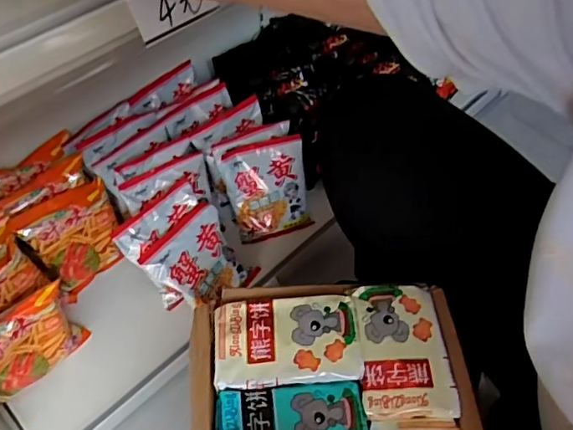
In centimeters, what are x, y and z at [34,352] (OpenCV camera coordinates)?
(-31.6, 17.3, 66.2)

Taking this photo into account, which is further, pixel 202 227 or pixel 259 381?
pixel 202 227

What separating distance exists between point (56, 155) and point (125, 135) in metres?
0.104

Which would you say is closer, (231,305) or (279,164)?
(231,305)

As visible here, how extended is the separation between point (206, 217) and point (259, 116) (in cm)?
21.4

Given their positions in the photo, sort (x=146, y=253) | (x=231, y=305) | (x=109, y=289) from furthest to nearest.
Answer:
(x=109, y=289), (x=146, y=253), (x=231, y=305)

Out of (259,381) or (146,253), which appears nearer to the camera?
(259,381)

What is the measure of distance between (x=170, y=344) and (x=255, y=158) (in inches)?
12.58

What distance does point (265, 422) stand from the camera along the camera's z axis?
0.460m

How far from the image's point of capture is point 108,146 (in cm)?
79.7

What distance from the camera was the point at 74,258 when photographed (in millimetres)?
754

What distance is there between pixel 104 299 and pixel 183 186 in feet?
0.695

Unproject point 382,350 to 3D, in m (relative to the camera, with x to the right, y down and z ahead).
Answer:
(0.091, 0.127, 0.495)

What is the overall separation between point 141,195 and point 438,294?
0.448 metres

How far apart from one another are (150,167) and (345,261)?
353mm

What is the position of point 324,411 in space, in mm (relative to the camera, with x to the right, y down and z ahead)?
(34, 174, 467)

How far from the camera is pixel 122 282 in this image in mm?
813

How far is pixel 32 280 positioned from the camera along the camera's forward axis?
701mm

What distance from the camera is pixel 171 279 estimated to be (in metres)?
0.712

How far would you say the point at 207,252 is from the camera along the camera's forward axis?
2.439 ft

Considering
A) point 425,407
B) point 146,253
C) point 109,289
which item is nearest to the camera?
point 425,407

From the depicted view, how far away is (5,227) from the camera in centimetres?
70.0

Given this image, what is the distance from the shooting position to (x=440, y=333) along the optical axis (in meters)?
0.513
